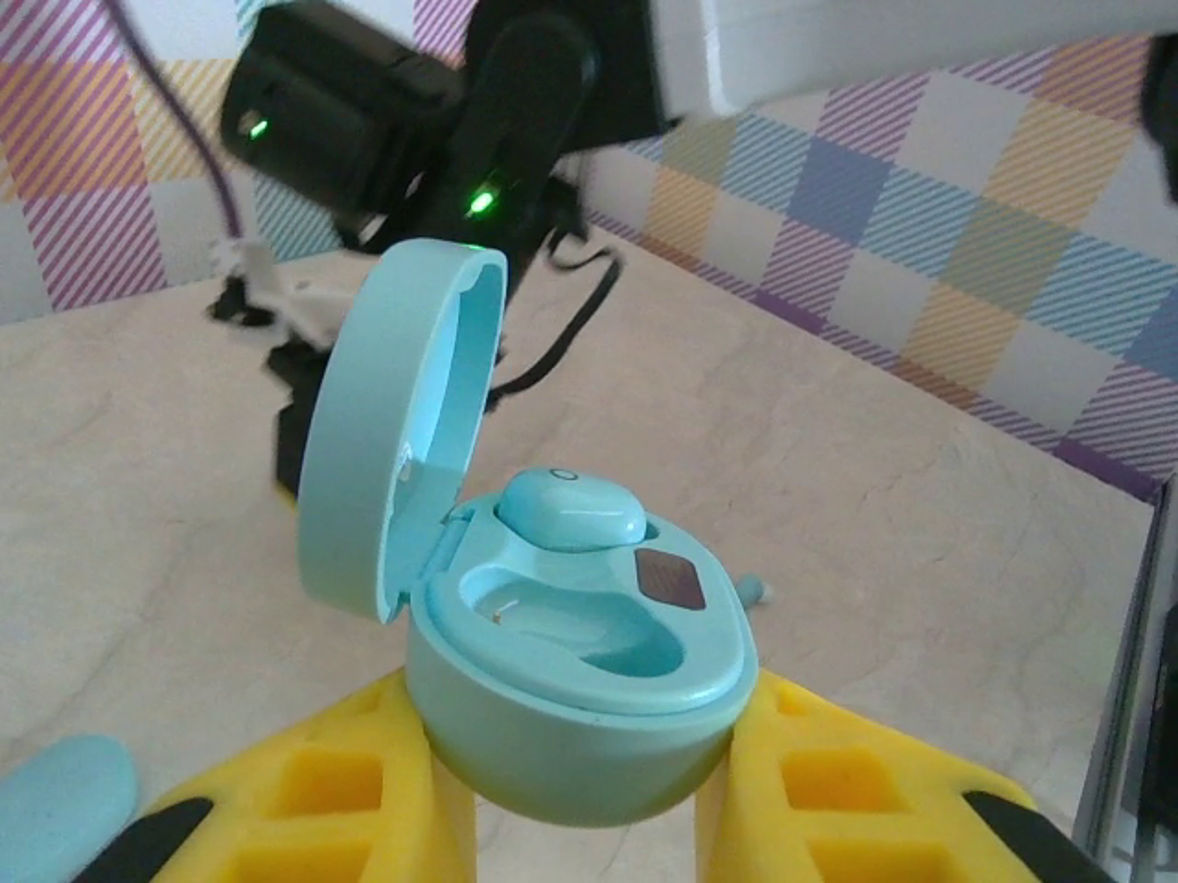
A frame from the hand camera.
### For this image, determine the depth of the charging case. Give it in centimeters. No need to be exact. Reply in plain English.
It's roughly 7 cm from the lens.

### Which is the closer of the two, the earbud or the lid at pixel (407, 381)? Reply in plain English.
The lid.

### How big is the earbud along its longest side (centimeters)? No need to be exact. Reply in plain English.
around 2 cm

